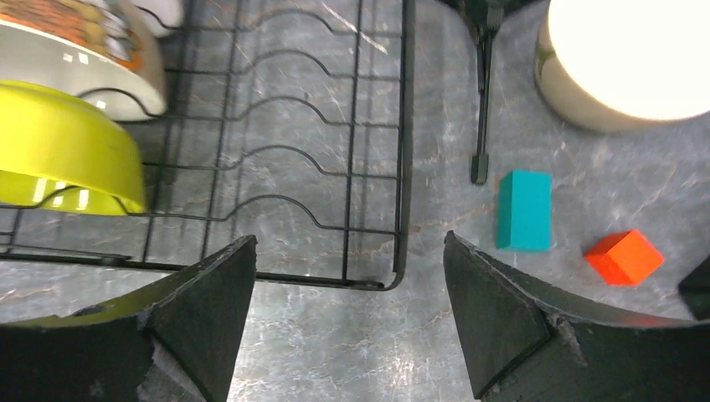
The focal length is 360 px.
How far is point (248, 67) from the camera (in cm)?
28.3
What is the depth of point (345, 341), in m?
0.24
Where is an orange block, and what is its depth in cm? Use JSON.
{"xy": [623, 257], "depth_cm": 21.8}
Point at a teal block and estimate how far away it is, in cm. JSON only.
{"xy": [525, 210], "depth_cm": 22.7}
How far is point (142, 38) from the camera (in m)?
0.21
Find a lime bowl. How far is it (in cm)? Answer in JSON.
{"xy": [63, 151], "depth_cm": 16.9}
